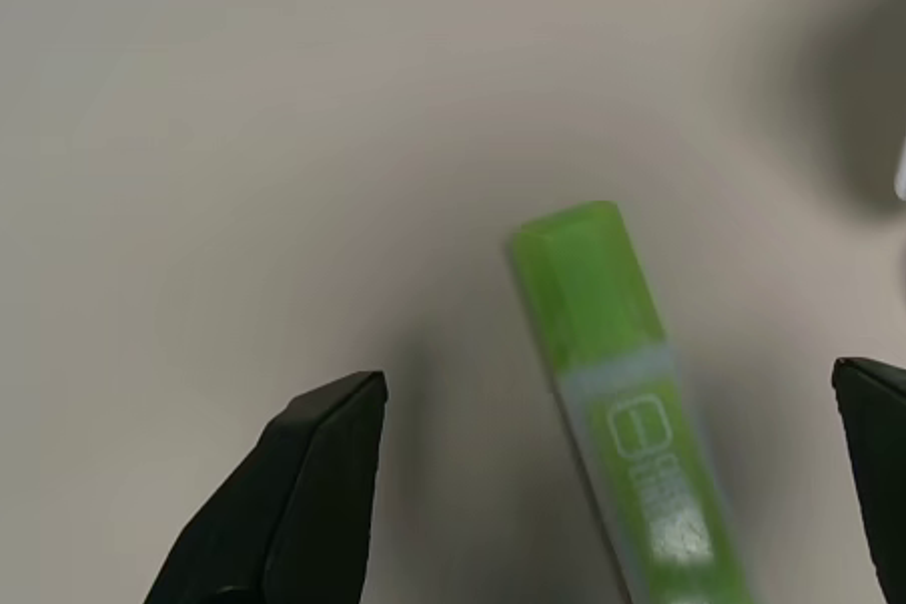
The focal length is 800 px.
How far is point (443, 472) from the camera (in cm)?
16.8
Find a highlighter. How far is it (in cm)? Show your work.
Location: (642, 452)
Edge pixels: (586, 474), (698, 435)
Span in the image = √((698 - 586)² + (474 - 435)²) = 119 px
Physical span ≈ 2.4 cm
Depth = focal length × physical span / span in the image = 800 × 2.4 / 119 = 16.1 cm
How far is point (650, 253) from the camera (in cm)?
17.7
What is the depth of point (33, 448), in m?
0.169
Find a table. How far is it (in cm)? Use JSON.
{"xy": [175, 143], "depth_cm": 18.2}
